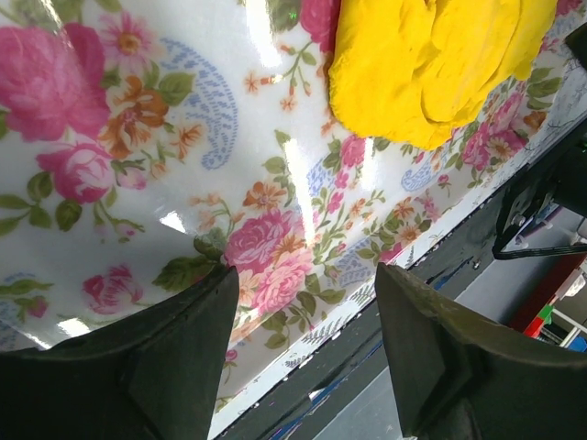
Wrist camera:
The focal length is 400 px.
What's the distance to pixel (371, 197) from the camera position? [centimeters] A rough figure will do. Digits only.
19

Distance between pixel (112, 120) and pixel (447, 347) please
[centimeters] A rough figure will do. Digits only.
9

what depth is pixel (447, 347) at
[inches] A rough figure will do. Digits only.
3

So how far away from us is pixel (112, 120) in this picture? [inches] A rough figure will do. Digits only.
4

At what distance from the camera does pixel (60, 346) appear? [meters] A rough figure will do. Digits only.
0.07

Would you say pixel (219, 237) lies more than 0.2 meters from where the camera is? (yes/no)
no

